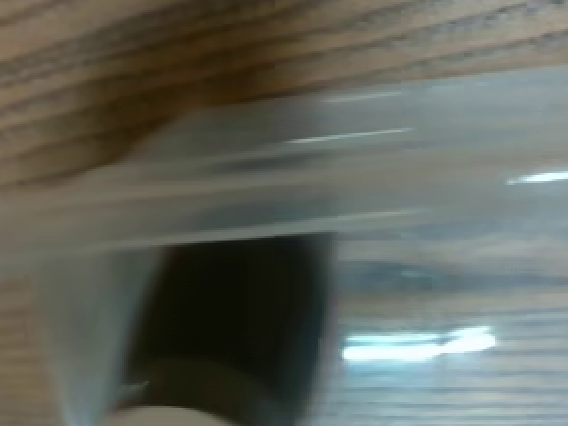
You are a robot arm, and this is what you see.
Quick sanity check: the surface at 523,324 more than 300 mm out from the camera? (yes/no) No
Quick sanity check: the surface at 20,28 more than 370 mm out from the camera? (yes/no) No
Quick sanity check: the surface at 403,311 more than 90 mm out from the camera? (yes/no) Yes
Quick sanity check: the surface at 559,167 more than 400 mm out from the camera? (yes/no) No
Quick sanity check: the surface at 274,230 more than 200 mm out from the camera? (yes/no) No
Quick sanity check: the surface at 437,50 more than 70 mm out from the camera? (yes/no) Yes
